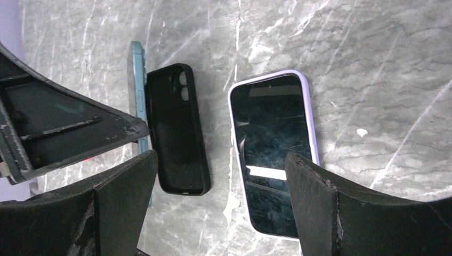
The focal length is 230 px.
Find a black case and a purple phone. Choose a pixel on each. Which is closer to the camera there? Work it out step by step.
Black case: at (178, 128), depth ≈ 27.0 cm
Purple phone: at (274, 154), depth ≈ 20.9 cm
Depths: 20.9 < 27.0
Closer: purple phone
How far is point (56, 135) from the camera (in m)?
0.15
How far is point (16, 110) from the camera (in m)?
0.15
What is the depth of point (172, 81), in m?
0.27
